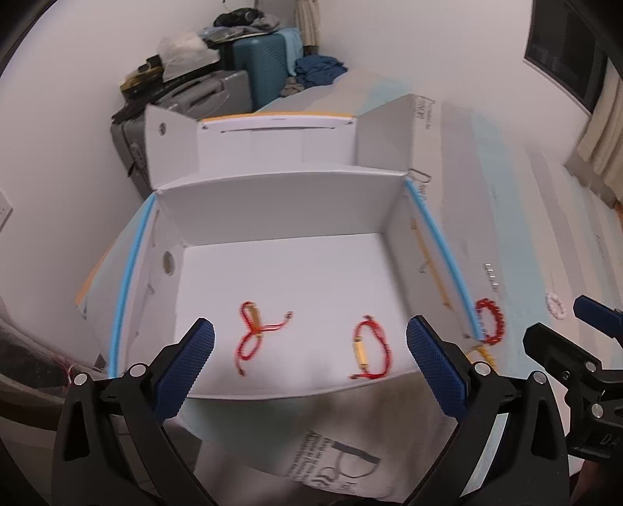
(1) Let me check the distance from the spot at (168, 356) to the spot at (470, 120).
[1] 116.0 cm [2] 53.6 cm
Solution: [1]
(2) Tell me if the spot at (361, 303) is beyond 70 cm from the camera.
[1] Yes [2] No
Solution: [2]
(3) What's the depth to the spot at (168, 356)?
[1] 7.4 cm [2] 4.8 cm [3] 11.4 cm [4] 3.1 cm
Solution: [1]
